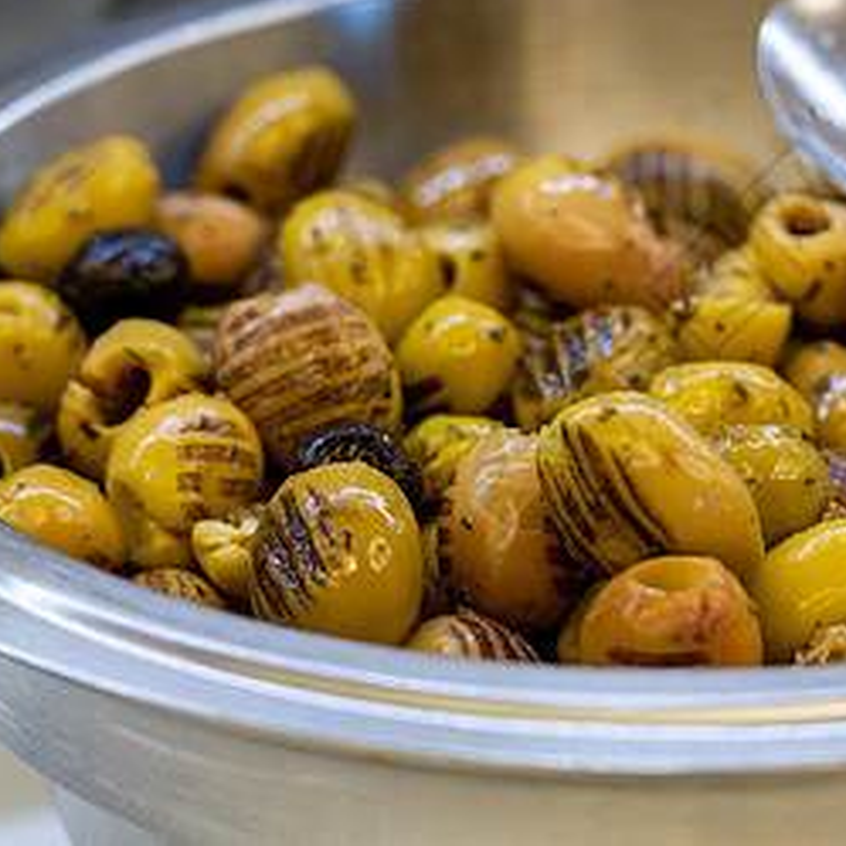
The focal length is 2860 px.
The spot at column 711, row 93 is at a depth of 48.1 cm.
Straight-line distance, the dark olive at column 127, row 276 to the spot at column 79, row 232: 1.4 cm.
Looking at the spot at column 79, row 232 and the pitted olive at column 643, row 487, what sits nearer the lens is the pitted olive at column 643, row 487.
The olive with herb flecks at column 341, row 555 sits 31.9 cm from the camera.
Between the pitted olive at column 643, row 487 and the olive with herb flecks at column 341, row 555, the distance is 3.5 cm.
